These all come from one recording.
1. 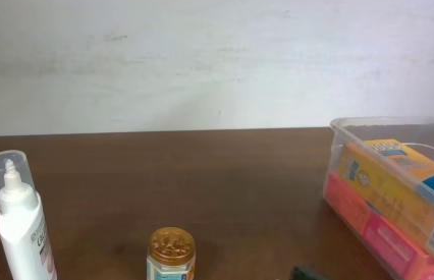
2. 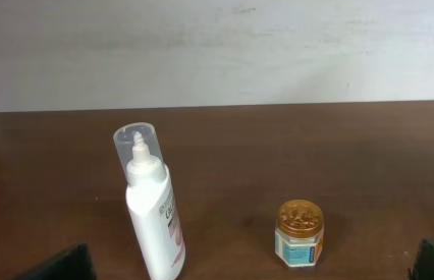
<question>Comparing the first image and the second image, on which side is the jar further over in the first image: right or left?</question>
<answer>left</answer>
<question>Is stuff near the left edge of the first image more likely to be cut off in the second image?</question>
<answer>no</answer>
